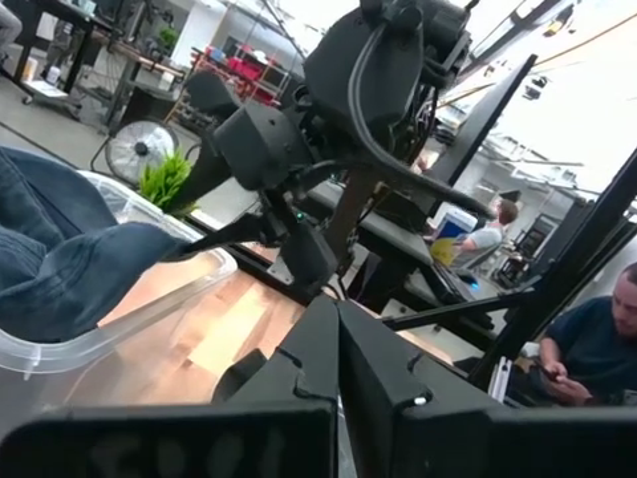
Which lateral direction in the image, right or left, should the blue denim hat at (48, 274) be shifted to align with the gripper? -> right
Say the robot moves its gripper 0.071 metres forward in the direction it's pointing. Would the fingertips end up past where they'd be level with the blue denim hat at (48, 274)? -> No
